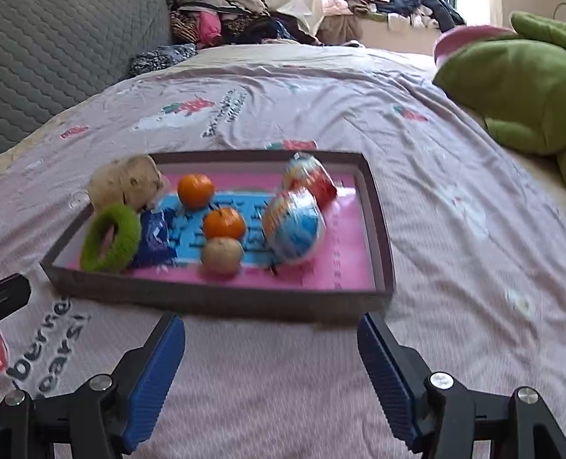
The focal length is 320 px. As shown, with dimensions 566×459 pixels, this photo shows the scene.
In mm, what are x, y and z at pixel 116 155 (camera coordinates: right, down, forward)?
(-270, -122, 460)

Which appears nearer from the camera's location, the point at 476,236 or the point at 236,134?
the point at 476,236

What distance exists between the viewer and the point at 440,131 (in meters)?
0.51

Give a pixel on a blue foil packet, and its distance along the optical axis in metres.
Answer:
[157,236], 0.270 metres

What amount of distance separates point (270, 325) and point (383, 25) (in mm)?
2872

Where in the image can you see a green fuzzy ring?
(111, 238)

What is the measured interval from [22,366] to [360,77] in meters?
0.88

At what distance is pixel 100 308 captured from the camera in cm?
22.9

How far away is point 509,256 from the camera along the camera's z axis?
259 mm

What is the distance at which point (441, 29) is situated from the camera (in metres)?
2.13

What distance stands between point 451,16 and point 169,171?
3.04 metres

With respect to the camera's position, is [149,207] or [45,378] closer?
[45,378]

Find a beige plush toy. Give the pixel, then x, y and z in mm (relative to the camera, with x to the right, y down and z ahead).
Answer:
[126, 184], at (-149, -44, 277)

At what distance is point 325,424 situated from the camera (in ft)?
0.52

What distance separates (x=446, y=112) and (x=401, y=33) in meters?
2.38

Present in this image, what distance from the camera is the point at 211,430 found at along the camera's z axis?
15.3cm

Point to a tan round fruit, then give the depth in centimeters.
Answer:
(222, 256), 24.4 centimeters

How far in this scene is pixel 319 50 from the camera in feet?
4.29

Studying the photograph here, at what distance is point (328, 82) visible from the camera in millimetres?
724

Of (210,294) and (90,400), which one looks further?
(210,294)

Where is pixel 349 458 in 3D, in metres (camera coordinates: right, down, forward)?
(0.038, 0.126, 0.140)
